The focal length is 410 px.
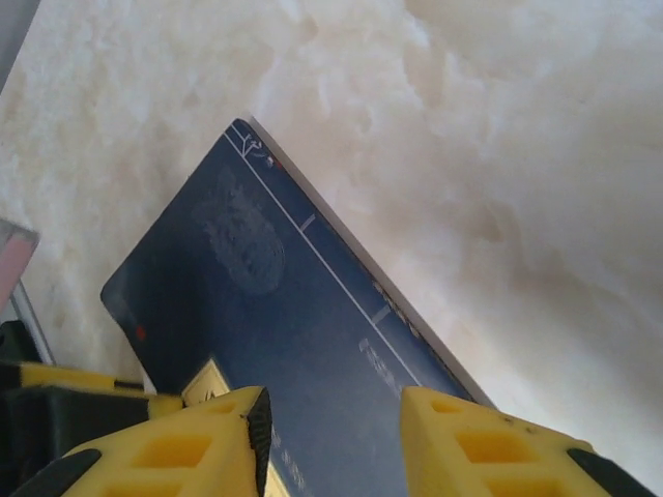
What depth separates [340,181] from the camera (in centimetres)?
17.4

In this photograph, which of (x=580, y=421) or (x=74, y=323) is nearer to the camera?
(x=580, y=421)

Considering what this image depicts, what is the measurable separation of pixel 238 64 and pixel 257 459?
0.188 metres

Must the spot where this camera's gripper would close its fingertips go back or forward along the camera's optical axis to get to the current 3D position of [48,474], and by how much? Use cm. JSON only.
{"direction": "back", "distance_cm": 3.5}

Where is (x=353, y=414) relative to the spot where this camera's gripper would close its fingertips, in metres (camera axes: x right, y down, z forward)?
(0.008, 0.028, 0.066)

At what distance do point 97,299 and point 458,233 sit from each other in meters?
0.230

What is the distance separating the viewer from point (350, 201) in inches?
6.76

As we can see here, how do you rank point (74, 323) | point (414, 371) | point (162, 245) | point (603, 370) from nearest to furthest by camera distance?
1. point (603, 370)
2. point (414, 371)
3. point (162, 245)
4. point (74, 323)

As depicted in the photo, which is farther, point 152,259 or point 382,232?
point 152,259

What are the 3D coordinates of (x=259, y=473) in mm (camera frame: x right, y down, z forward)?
(-16, 48, 88)

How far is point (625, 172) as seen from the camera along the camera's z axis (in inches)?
4.88

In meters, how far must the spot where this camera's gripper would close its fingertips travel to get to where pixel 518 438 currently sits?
0.040

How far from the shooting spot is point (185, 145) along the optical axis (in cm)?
22.5

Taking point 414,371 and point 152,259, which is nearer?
point 414,371

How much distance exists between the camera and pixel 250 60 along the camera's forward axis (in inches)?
8.01

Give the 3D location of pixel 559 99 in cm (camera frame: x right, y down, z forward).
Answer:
(7.6, -5.1, 13.4)

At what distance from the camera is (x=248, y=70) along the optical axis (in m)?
0.204

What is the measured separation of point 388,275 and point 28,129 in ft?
1.062

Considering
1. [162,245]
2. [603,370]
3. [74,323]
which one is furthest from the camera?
[74,323]

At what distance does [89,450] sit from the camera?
0.211 ft

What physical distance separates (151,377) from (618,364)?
20.9 cm

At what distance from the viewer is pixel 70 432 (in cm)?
14.5

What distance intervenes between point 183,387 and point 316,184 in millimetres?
121

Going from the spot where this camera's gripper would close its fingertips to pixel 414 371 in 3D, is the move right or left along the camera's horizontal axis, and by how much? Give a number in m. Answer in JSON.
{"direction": "right", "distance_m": 0.029}

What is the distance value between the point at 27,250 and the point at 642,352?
0.219 m

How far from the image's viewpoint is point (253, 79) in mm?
202

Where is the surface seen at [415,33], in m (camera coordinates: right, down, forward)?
(0.033, -0.087, 0.160)
